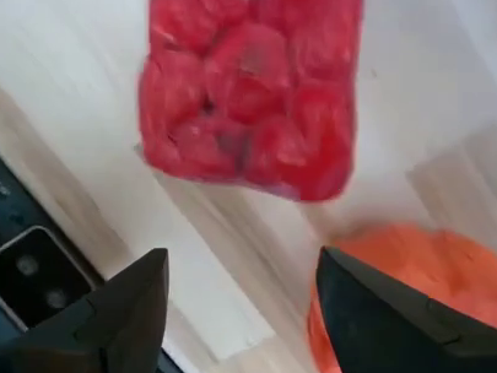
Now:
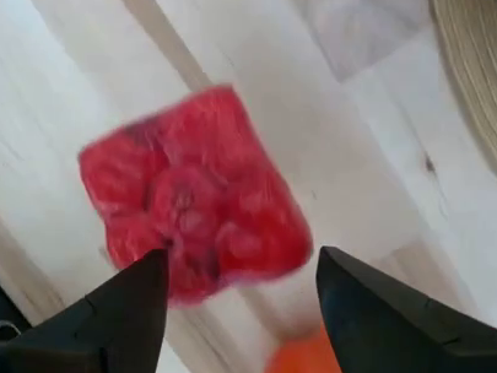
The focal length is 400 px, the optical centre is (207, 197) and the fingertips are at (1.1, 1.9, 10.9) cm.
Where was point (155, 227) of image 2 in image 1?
[204, 84]
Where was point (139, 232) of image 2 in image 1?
[185, 81]
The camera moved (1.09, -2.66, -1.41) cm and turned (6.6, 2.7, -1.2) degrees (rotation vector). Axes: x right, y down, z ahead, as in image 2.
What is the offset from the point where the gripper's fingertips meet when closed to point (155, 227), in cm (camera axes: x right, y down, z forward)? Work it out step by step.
Match in image 1: (204, 84)
Lens distortion: small
Without the rotation = (204, 84) rotated by (-6.6, -2.7, 1.2) degrees = (187, 132)
Disparity in y = 132 - 227 = -95 px
Pixels from centre = 132 - 197 = -65 px
Depth = (focal length · move down - pixels from centre · move ahead) / disparity = (400 · (-2.66) - (-65) · (-1.41)) / (-95) = (-1064 - 91.65) / (-95) = -1155.65 / (-95) = 12.2 cm
Right of the camera = (x - centre x) · depth / focal length = (155 - 207) · 12.2 / 400 = -1.6 cm
Down from the camera = (y - centre y) · depth / focal length = (227 - 197) · 12.2 / 400 = 0.9 cm
Offset = (right, down, depth) - fingertips = (-1.6, 0.9, 12.2) - (1.1, 1.9, 10.9) = (-2.7, -1.0, 1.3) cm
Between the fingers? maybe
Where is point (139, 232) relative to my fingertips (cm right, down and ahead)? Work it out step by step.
Match in image 1: (185, 81)
Lens distortion: small
Without the rotation = (185, 81) rotated by (-6.6, -2.7, 1.2) degrees = (169, 129)
Disparity in y = 129 - 232 = -103 px
Pixels from centre = 129 - 197 = -68 px
Depth = (focal length · move down - pixels from centre · move ahead) / disparity = (400 · (-2.66) - (-68) · (-1.41)) / (-103) = (-1064 - 95.88) / (-103) = -1159.88 / (-103) = 11.3 cm
Right of the camera = (x - centre x) · depth / focal length = (139 - 207) · 11.3 / 400 = -1.9 cm
Down from the camera = (y - centre y) · depth / focal length = (232 - 197) · 11.3 / 400 = 1.0 cm
Offset = (right, down, depth) - fingertips = (-1.9, 1.0, 11.3) - (1.1, 1.9, 10.9) = (-3.0, -0.9, 0.4) cm
Between the fingers? maybe
